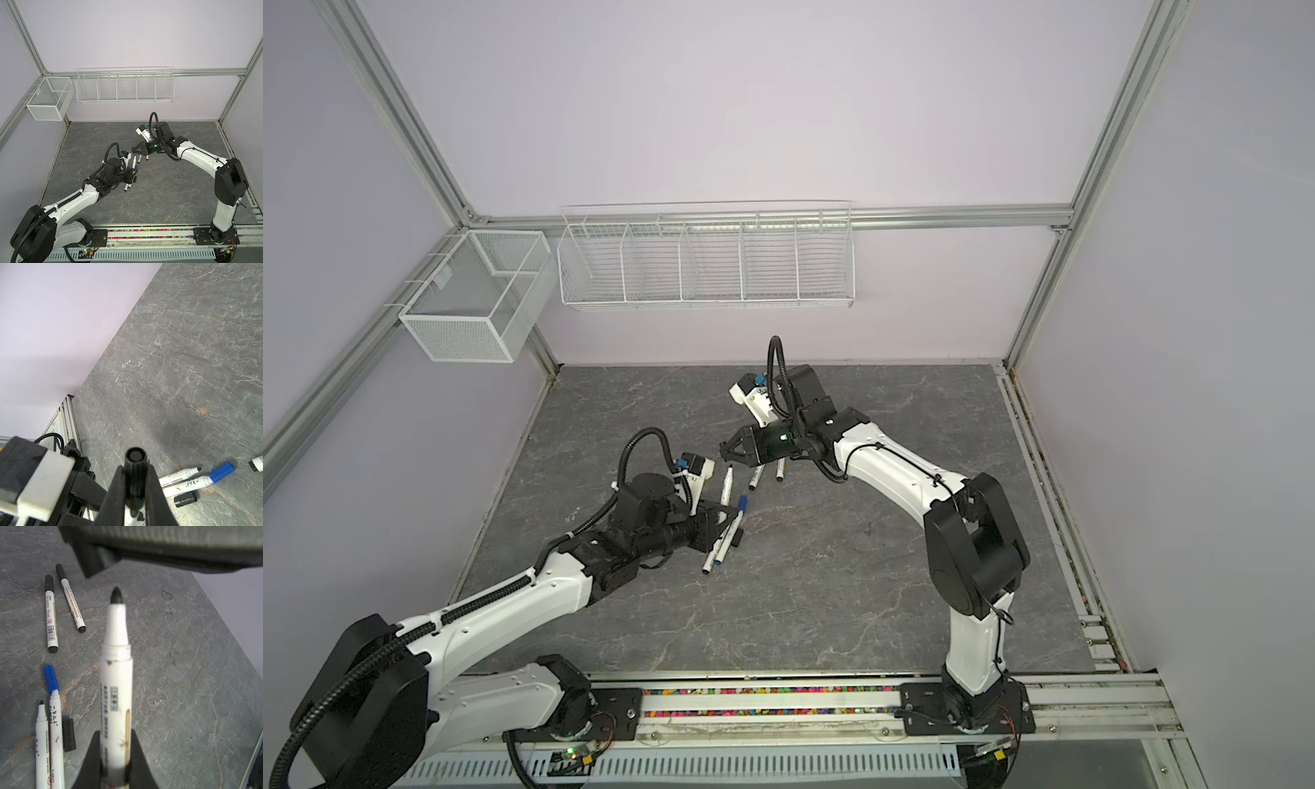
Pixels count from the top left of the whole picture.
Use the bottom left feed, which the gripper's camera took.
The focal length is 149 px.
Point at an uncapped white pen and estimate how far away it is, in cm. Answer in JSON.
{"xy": [116, 674], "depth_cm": 5.5}
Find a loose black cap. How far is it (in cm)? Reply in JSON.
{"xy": [69, 735], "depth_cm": 18.2}
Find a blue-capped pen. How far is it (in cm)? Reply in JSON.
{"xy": [55, 719], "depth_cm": 18.1}
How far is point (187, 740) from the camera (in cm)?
26.7
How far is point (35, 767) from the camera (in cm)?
16.6
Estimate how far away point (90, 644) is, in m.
0.258
